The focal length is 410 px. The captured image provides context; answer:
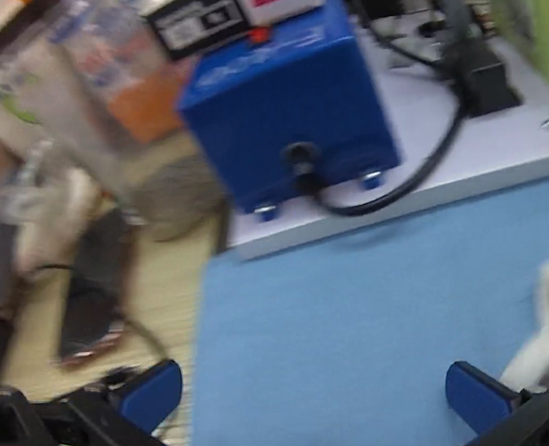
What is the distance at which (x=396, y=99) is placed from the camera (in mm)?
253

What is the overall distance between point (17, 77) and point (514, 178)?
287 millimetres

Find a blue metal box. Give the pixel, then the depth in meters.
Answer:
[289,110], 0.191 meters

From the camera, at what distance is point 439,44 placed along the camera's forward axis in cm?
23.7

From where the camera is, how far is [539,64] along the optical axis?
20.5 cm

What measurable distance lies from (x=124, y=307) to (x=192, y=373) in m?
0.096

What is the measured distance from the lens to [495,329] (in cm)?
14.5

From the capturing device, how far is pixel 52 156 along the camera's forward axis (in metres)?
0.355

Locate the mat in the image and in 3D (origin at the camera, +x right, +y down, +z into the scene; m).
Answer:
(360, 312), at (0.039, 0.041, 0.181)

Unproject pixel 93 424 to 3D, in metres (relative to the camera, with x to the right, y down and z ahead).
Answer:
(-0.040, 0.041, 0.073)

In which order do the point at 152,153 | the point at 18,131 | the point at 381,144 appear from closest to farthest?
the point at 381,144, the point at 152,153, the point at 18,131

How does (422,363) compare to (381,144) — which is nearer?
(422,363)

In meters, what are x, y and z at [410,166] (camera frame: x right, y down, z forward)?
(0.071, -0.031, 0.206)

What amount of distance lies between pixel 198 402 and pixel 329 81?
0.549 feet

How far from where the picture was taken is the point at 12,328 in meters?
0.336

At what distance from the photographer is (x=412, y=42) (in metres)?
0.282

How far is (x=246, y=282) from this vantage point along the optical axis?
0.226m

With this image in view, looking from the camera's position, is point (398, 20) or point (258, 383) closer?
point (258, 383)

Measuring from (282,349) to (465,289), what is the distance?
0.090 m

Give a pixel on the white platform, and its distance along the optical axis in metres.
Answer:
(496,149), 0.188 metres
